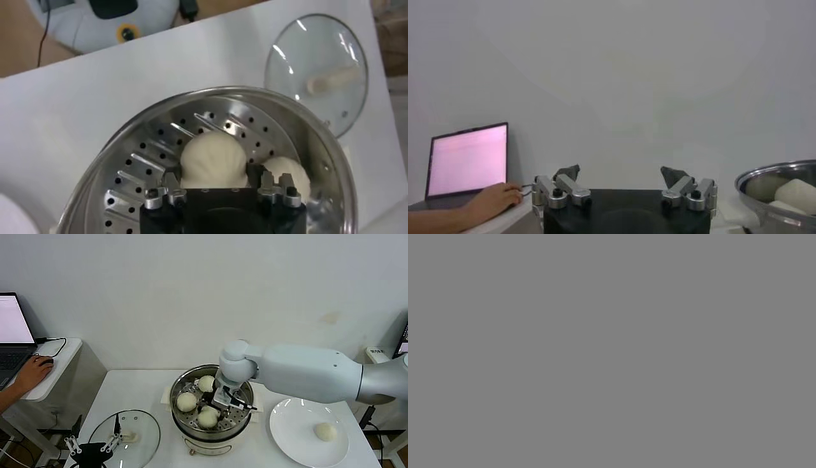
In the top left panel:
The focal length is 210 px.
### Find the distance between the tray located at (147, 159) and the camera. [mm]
237 mm

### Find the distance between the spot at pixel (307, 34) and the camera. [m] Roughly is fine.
0.47 m

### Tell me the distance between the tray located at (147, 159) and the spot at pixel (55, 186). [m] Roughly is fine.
0.21 m

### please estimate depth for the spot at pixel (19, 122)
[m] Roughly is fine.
0.32 m

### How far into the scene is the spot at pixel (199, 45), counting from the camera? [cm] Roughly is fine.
40 cm

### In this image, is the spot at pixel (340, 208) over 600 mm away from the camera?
nope

